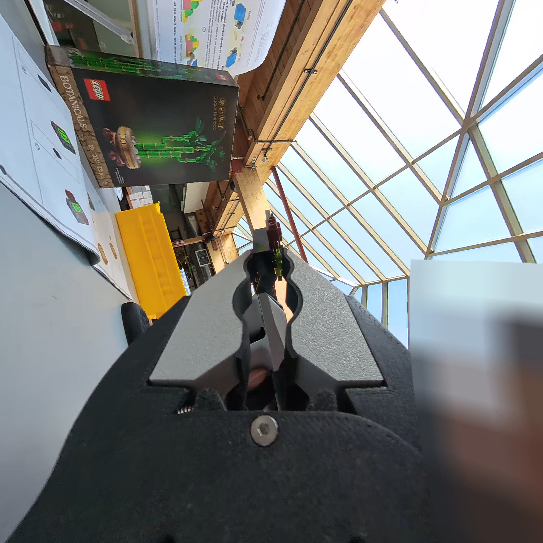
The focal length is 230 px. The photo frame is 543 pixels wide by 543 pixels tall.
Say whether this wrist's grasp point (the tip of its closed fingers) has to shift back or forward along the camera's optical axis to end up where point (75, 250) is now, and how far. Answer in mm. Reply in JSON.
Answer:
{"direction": "forward", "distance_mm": 47}

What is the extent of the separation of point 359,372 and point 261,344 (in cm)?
10.0

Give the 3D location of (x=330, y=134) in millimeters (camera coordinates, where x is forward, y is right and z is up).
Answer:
(4533, 1179, 2732)

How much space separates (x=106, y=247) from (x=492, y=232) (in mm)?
4802

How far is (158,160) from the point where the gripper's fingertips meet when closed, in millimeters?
415

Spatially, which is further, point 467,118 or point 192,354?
point 467,118

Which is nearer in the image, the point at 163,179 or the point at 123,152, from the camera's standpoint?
the point at 123,152

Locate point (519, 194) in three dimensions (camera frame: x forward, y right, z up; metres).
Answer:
(2.970, 3.235, 0.997)

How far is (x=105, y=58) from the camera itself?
0.334 meters

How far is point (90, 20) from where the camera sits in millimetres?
3109

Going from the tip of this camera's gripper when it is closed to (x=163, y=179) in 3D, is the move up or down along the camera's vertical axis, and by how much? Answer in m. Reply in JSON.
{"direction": "up", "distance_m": 0.180}

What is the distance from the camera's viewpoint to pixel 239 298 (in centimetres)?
9.8

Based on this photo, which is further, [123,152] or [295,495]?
[123,152]

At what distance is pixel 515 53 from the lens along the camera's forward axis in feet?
8.255

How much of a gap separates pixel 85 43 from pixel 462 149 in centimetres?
573.1

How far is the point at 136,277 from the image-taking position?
0.540 metres

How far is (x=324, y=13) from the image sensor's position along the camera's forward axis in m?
2.667

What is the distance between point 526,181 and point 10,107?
4.429 m

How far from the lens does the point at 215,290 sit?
9.8 cm

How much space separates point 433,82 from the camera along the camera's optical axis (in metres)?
3.086

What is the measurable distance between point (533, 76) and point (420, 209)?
2.139 m

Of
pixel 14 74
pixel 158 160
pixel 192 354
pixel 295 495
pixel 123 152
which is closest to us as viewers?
pixel 295 495

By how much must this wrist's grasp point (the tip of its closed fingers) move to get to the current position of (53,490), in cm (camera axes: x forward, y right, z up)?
(-10.8, -4.3, -5.8)

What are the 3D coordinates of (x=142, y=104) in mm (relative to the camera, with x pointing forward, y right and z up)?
(361, -204, 265)

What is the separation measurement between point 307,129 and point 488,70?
277.0cm

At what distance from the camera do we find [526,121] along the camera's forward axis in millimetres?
2653

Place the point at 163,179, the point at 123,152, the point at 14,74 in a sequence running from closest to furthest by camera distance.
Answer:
the point at 14,74
the point at 123,152
the point at 163,179
